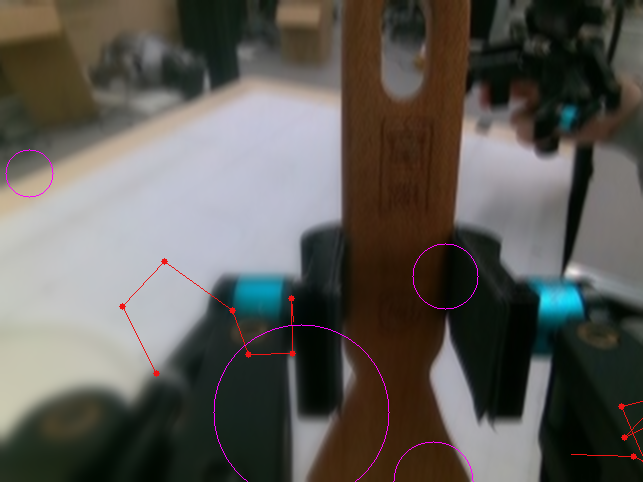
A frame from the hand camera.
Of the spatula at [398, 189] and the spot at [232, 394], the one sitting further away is the spatula at [398, 189].
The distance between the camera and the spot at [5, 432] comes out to 0.257 m.
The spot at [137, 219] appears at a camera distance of 0.443 m.
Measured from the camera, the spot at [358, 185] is 0.086 m away.
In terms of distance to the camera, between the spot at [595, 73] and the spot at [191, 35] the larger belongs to the spot at [191, 35].
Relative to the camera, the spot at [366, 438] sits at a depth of 0.097 m.
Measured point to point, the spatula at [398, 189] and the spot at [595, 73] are 0.357 m apart.
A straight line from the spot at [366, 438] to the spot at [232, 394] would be 0.053 m long.
